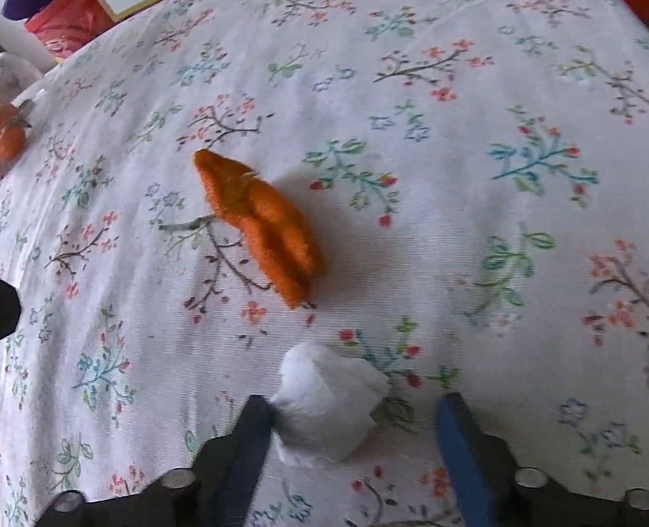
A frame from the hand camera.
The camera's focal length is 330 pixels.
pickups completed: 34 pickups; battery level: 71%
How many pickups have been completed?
34 pickups have been completed.
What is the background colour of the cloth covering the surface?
The background of the cloth is white.
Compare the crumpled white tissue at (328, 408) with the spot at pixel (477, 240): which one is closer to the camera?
crumpled white tissue at (328, 408)
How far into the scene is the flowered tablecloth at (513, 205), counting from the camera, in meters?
0.127
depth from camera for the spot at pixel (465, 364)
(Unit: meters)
0.110
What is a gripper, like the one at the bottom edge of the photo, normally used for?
Grasping and picking up objects
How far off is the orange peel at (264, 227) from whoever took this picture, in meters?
0.132
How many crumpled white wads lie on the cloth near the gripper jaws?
Just one
